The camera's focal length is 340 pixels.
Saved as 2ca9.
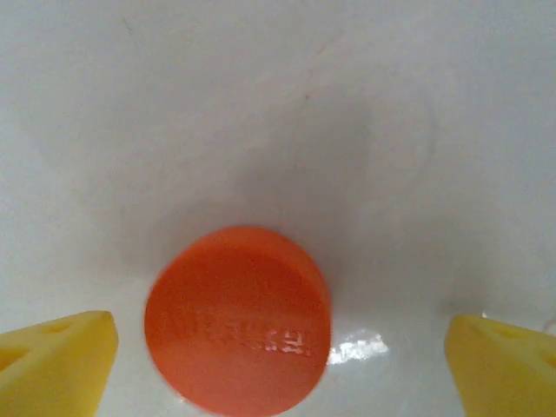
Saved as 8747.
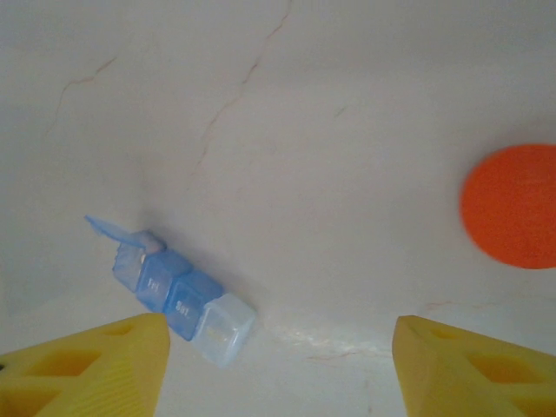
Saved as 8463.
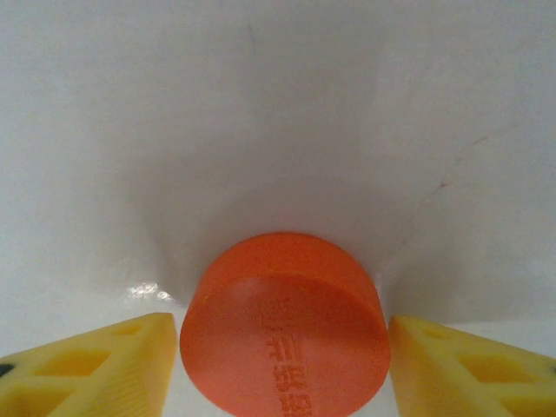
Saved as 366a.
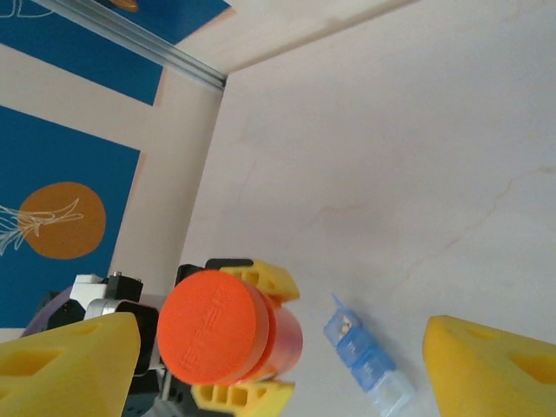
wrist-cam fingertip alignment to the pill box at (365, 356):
right: 93 millimeters, down: 236 millimeters
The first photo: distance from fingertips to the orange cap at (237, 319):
13 millimeters
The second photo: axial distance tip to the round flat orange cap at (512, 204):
62 millimeters
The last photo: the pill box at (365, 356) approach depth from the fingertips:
189 millimeters
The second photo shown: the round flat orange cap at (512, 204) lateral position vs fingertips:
right: 100 millimeters
